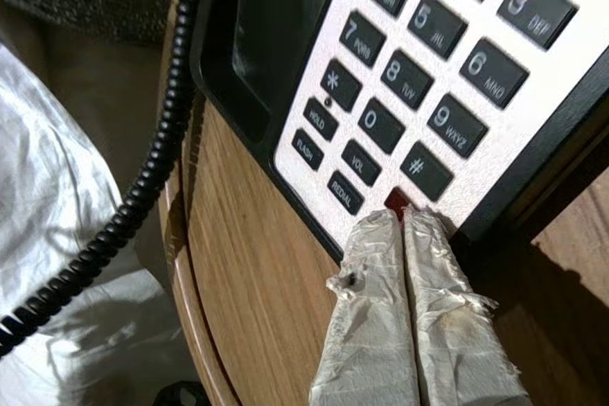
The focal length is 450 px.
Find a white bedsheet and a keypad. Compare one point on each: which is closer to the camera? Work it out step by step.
White bedsheet: at (15, 186), depth: about 38.6 cm
Keypad: at (456, 125), depth: about 11.3 cm
Comparison: 11.3 < 38.6
Closer: keypad
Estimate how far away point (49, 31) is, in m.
0.371
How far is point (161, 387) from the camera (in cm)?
57.3
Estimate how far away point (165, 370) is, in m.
0.573
